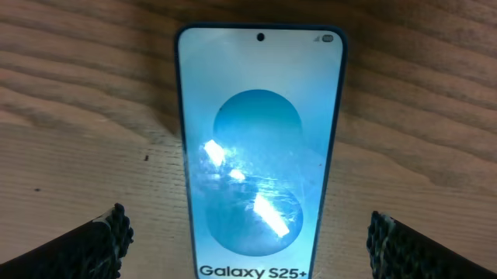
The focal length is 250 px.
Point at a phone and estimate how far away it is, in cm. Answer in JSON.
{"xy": [259, 70], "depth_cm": 11.1}
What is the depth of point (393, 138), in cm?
13.3
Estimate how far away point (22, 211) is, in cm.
15.2
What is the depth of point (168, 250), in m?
0.163
